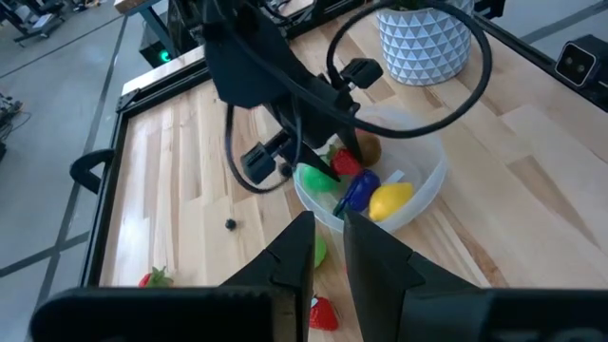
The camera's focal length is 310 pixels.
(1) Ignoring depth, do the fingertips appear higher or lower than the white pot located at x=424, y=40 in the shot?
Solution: Lower
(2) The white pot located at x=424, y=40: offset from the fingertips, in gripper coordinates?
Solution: Right by 14.8cm, up by 8.4cm, forward by 35.6cm
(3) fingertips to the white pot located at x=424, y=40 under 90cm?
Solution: Yes
